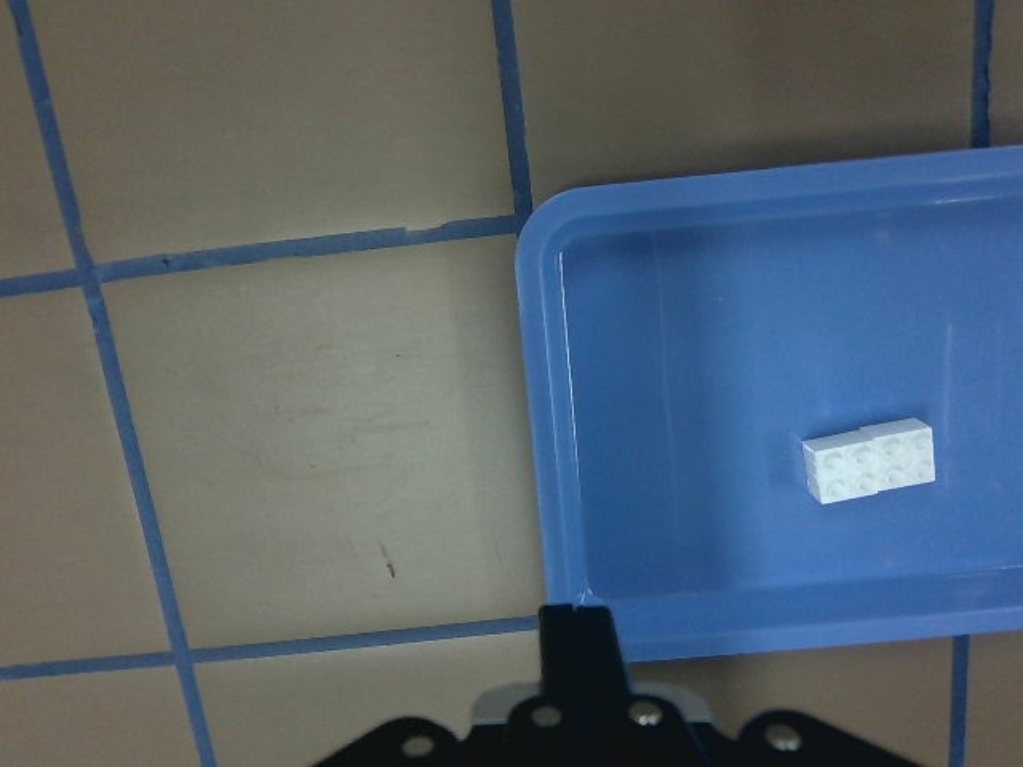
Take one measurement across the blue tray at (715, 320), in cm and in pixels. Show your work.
True span ≈ 26.5 cm
Edge pixels: (766, 172), (808, 646)
Apparent span = sqrt((808 - 766)^2 + (646 - 172)^2) = 476 px
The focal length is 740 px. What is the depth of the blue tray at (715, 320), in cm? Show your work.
Distance = focal length * true span / apparent span = 740 * 26.5 / 476 = 41.2 cm
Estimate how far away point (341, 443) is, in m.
0.426
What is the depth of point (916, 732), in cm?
46.9
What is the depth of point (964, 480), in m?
0.427
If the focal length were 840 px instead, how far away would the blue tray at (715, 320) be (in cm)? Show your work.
Distance = focal length * true span / apparent span = 840 * 26.5 / 476 = 46.8 cm
